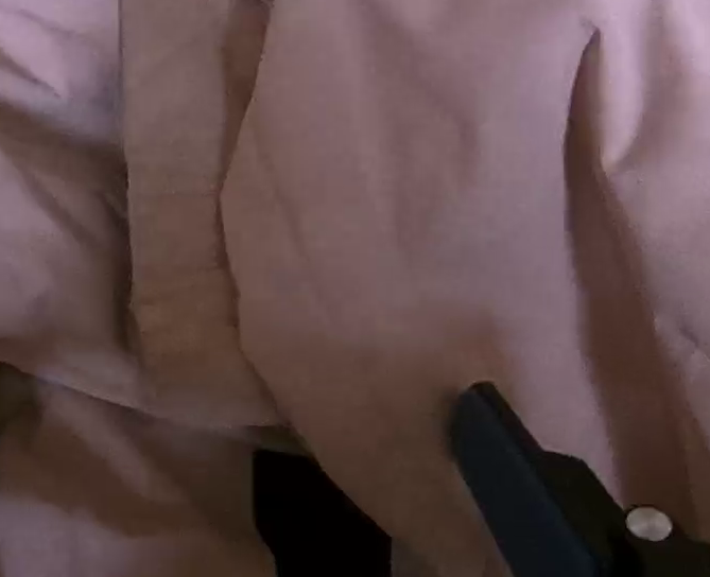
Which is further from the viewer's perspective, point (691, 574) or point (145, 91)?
point (145, 91)

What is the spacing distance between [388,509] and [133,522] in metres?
0.055

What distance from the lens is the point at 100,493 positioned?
0.420 feet

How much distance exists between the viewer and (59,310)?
0.431 ft

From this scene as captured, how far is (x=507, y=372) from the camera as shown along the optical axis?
125mm

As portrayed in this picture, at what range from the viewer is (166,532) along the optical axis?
0.438 feet

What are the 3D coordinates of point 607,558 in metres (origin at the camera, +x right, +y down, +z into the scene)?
(0.035, 0.036, 0.077)

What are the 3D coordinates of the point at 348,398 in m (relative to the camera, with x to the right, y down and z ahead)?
(-0.001, 0.022, 0.131)

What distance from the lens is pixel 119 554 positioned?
4.90 inches

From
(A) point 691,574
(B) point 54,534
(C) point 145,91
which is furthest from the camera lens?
(C) point 145,91

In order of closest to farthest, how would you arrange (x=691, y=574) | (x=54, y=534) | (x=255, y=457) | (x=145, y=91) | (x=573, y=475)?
(x=691, y=574) → (x=573, y=475) → (x=54, y=534) → (x=145, y=91) → (x=255, y=457)

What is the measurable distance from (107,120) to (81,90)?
0.010 m

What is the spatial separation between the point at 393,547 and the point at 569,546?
104mm

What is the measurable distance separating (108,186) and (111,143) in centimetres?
1.3

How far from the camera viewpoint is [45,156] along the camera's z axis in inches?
5.37

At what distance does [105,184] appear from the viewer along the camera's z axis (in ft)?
0.471

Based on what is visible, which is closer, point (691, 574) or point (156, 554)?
point (691, 574)

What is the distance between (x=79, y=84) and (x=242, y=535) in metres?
0.118

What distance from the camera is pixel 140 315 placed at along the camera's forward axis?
0.436ft

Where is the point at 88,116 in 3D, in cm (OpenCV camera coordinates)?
(-6.4, -4.2, 14.6)

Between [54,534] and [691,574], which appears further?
[54,534]

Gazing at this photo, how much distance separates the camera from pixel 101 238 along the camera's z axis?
0.452 ft

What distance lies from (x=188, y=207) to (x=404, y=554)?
0.115 m
